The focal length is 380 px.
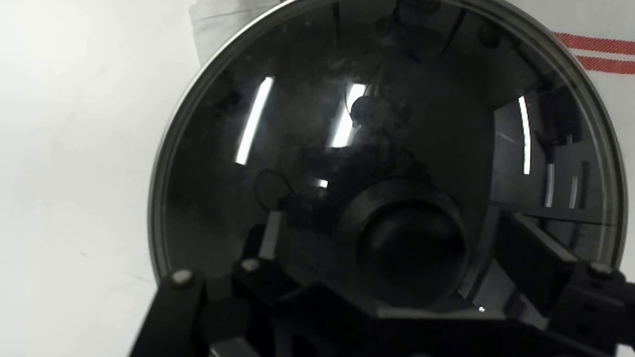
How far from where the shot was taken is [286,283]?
108mm

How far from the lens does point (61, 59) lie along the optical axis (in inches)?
11.98

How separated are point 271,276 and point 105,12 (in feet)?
0.942

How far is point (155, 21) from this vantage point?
300 mm

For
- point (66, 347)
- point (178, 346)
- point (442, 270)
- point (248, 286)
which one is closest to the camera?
point (178, 346)

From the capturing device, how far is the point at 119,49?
0.994 feet

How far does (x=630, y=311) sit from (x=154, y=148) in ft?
1.015

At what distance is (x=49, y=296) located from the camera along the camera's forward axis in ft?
1.080

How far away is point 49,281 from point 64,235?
0.044 metres

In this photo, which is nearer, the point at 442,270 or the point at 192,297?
the point at 192,297

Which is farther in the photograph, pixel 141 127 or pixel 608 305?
pixel 141 127

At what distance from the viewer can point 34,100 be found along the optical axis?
309 millimetres

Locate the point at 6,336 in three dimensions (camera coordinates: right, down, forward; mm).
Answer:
(-271, 138, 333)

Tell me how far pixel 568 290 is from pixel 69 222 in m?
0.352

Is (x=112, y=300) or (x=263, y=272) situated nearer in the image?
(x=263, y=272)

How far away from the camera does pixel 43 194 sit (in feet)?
1.045

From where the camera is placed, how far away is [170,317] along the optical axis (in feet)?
0.310

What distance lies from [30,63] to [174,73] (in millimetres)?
113

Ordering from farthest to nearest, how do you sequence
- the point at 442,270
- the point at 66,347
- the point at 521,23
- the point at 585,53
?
the point at 66,347, the point at 585,53, the point at 521,23, the point at 442,270

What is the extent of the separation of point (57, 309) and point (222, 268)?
207 millimetres

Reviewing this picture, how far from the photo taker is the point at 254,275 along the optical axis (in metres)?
0.112

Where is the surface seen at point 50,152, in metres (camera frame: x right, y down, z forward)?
(-0.218, -0.021, 0.314)

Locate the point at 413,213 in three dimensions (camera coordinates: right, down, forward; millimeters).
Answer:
(42, 15, 165)
